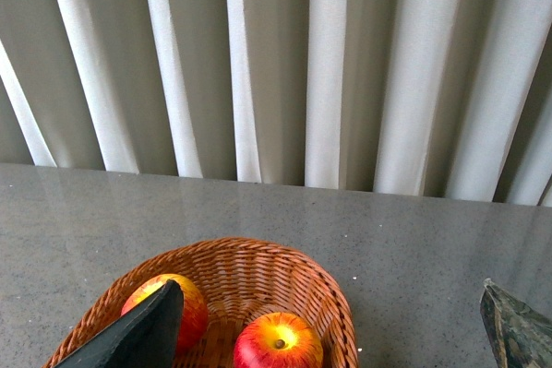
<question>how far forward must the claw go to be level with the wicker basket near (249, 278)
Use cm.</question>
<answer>Looks like 25.0 centimetres.</answer>
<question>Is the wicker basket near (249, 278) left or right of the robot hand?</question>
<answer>The answer is left.</answer>
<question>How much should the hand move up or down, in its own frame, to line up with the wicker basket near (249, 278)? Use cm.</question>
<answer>Go 20.1 centimetres down.</answer>
